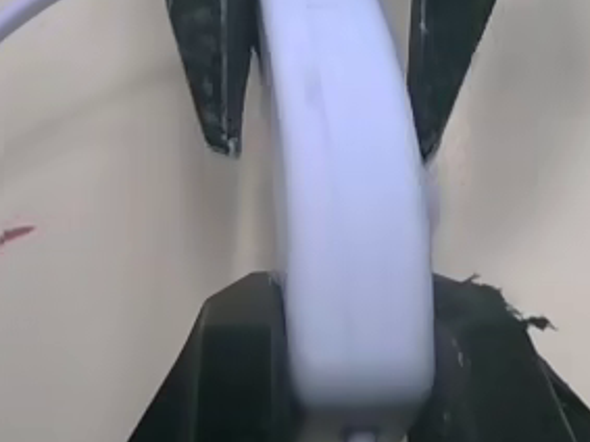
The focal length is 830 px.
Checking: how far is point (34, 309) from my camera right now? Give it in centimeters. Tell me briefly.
Point (34, 309) appears at a camera distance of 13.2 cm.

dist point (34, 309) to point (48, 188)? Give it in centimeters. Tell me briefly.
Between point (34, 309) and point (48, 188), the distance is 2.3 cm.

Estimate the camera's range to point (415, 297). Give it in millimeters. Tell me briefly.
The depth of point (415, 297) is 73 mm.

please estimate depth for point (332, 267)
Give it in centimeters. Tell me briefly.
Point (332, 267) sits 7.4 cm from the camera.

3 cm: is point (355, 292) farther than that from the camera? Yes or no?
yes

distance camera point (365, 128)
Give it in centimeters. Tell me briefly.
In this image, the depth of point (365, 128) is roughly 8.0 cm.

